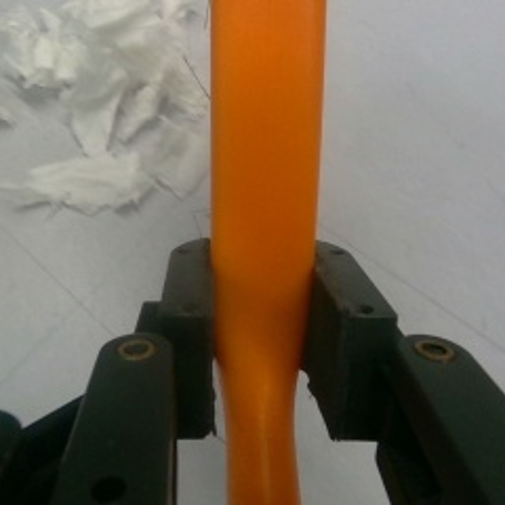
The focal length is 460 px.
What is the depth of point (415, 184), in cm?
19.6
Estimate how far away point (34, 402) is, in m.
0.179
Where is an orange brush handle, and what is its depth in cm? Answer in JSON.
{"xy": [268, 43], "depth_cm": 8.3}
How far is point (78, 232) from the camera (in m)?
0.205
